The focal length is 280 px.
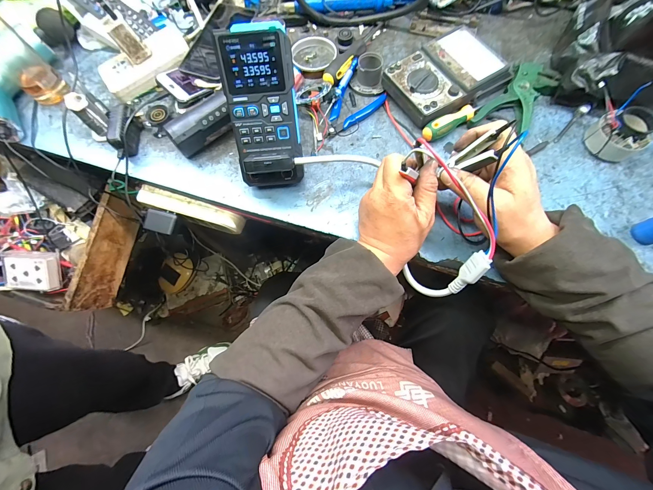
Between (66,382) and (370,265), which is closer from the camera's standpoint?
(370,265)

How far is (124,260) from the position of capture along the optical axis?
59.8cm

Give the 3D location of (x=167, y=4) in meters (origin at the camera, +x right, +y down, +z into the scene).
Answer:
(-0.299, -0.451, 0.524)

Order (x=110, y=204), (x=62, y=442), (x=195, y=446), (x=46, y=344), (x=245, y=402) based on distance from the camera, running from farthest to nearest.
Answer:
(x=62, y=442) > (x=110, y=204) > (x=46, y=344) > (x=245, y=402) > (x=195, y=446)

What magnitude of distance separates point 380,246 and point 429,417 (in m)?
0.171

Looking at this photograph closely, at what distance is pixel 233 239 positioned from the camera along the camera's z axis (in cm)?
104.2

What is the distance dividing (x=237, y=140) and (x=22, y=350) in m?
0.444

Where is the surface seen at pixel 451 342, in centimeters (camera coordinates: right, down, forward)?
(19.4, 15.1, 43.1)

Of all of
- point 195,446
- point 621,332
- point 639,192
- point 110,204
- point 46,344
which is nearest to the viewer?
point 195,446

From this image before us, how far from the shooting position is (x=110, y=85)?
1.514 ft

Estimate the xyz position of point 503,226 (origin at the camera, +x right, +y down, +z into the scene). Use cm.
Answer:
(17.9, -1.9, 28.3)

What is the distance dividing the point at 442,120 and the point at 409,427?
1.332ft

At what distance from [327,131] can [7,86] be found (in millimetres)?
548

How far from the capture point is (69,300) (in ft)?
1.673

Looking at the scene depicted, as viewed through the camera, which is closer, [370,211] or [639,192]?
[370,211]

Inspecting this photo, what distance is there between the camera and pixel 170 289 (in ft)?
3.474

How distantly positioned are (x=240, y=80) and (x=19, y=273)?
560 millimetres

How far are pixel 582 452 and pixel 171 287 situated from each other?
154.5cm

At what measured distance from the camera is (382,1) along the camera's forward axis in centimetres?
50.6

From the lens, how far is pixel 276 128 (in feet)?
1.183

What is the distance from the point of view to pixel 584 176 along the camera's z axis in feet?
1.326

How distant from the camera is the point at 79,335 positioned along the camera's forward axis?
1.119 meters

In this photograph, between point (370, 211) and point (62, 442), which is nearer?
point (370, 211)
